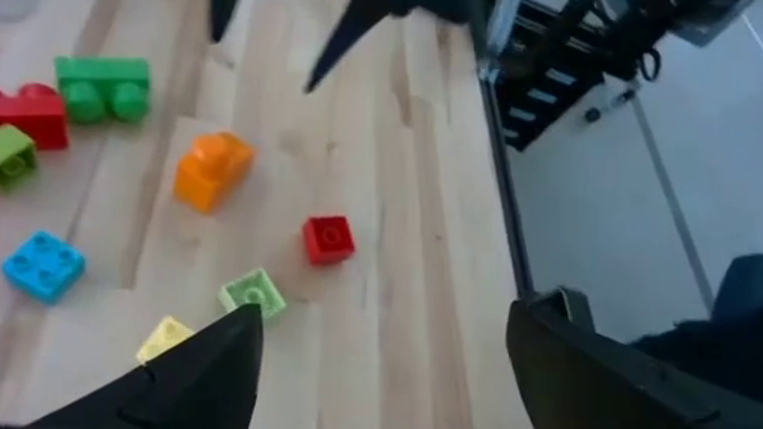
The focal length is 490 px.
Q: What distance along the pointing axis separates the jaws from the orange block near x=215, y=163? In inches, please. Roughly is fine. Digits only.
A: 9
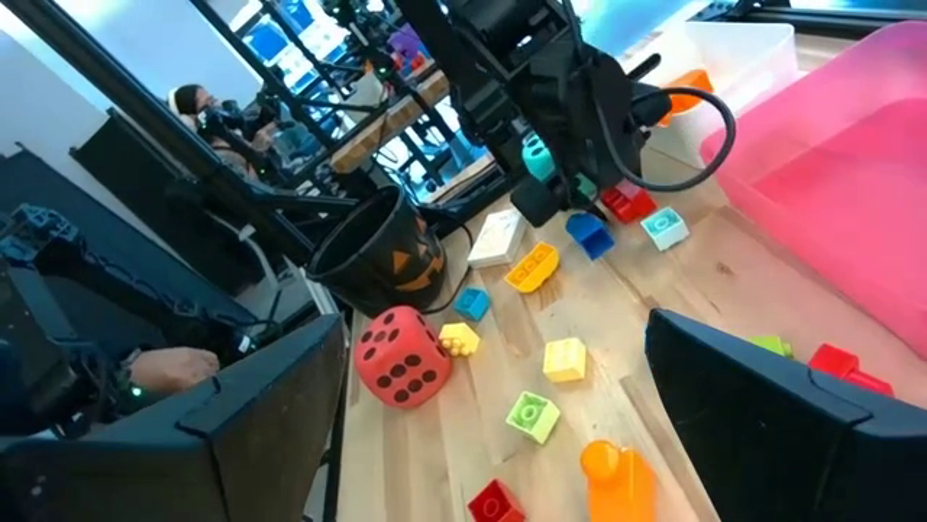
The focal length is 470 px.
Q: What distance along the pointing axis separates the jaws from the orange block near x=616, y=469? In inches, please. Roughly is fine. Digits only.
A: 5
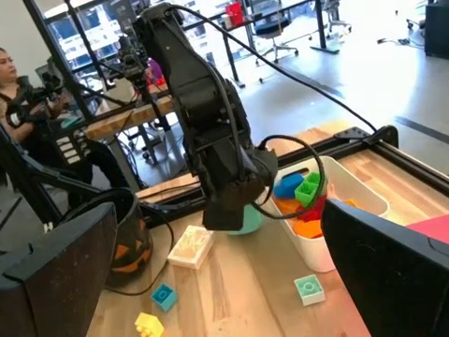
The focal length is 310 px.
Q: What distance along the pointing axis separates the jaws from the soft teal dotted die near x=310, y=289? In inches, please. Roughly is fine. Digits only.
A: 10
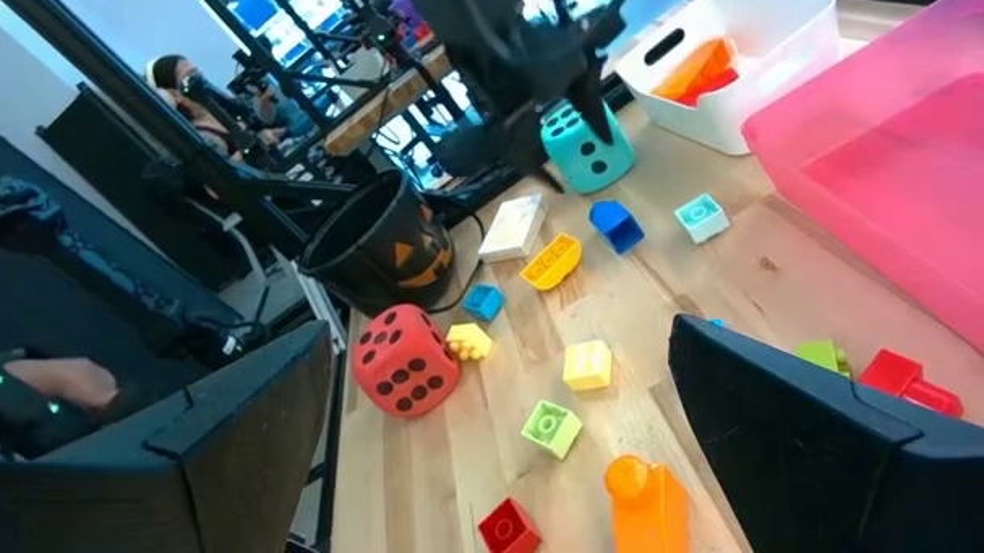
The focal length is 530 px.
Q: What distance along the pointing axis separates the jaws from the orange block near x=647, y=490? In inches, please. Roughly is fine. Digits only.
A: 5
